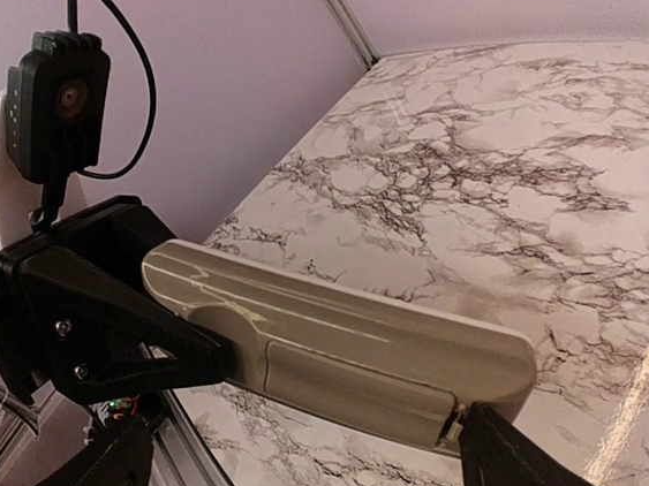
Camera-to-spot at pixel column 286, row 62 range?
a: 136.9 cm
b: 73.8 cm
b
please estimate depth for the spot at pixel column 60, row 450
a: 82.9 cm
b: 45.7 cm
c: 25.1 cm
b
From this vantage point, how far off is the spot at pixel column 491, row 352?
a: 9.7 cm
b: 14.9 cm
a
Which object, the spot at pixel column 68, row 336 or the spot at pixel column 83, row 15, has more distance to the camera?
a: the spot at pixel column 83, row 15
b: the spot at pixel column 68, row 336
a
